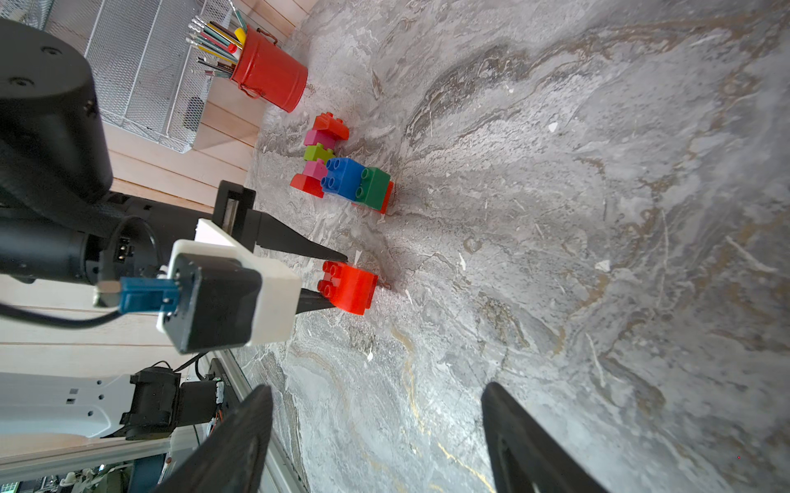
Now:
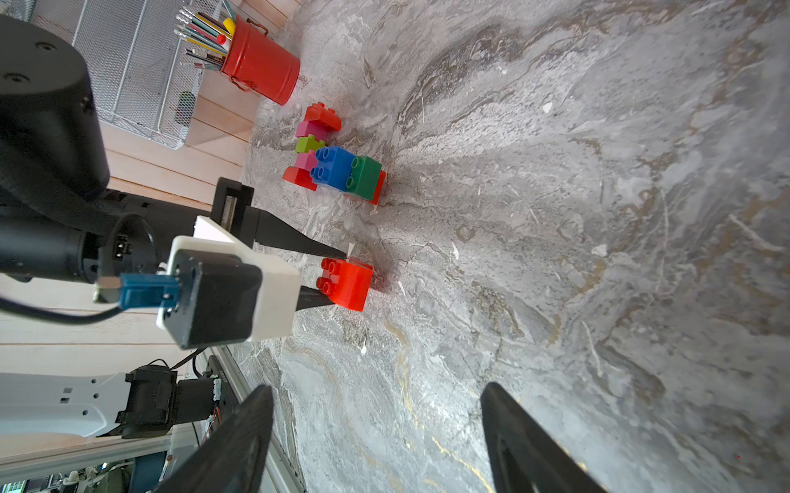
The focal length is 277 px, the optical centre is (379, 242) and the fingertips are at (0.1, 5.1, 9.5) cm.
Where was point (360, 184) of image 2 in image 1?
[369, 194]
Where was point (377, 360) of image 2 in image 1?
[383, 367]
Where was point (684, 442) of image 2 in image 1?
[683, 451]
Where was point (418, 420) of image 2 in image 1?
[425, 426]
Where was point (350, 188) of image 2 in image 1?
[359, 198]
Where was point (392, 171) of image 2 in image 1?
[400, 181]
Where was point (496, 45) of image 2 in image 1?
[503, 65]
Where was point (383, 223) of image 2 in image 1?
[390, 232]
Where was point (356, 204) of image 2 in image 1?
[364, 213]
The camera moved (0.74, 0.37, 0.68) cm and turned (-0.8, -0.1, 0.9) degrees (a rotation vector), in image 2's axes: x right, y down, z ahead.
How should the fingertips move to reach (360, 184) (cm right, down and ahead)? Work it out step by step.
Match in image 1: (369, 194)
Lens distortion: small, but non-square pixels can throw off triangulation
Depth by eye: about 24.0 cm
Right of the camera: about -1.6 cm
Down from the camera: about -4.8 cm
Offset = (right, down, depth) - fingertips = (-1.6, -4.8, 24.0) - (0.1, 5.1, 9.5) = (-1.7, -9.9, 14.5) cm
If I closed now, would that point be between the fingertips? no
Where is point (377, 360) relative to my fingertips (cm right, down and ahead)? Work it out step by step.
Match in image 1: (383, 367)
Lens distortion: small
Corrected for the turn = (383, 367) rotated by (0.8, 0.1, -0.9) degrees = (385, 362)
Parallax in x = 385 - 377 = 8 px, too small to triangulate
Depth by eye: about 23.7 cm
Right of the camera: about -0.2 cm
Down from the camera: about 9.5 cm
Offset = (right, down, depth) - fingertips = (-0.2, 9.5, 23.7) - (0.1, 5.1, 9.5) = (-0.3, 4.4, 14.2) cm
If I closed now, would that point be between the fingertips? no
